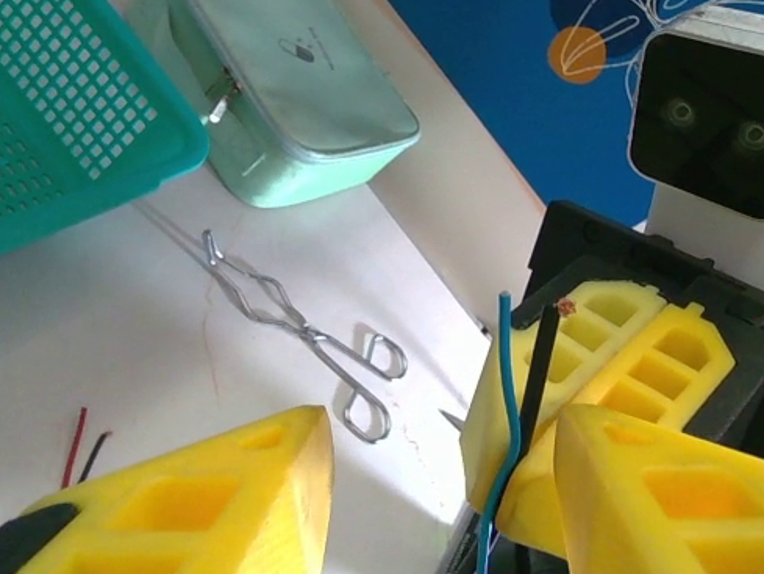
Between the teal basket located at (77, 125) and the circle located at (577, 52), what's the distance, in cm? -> ~47.3 cm
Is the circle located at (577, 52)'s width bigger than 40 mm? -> Yes.
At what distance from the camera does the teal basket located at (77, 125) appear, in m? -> Roughly 0.439 m.
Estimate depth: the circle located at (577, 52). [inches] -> The depth is 25.7 in.
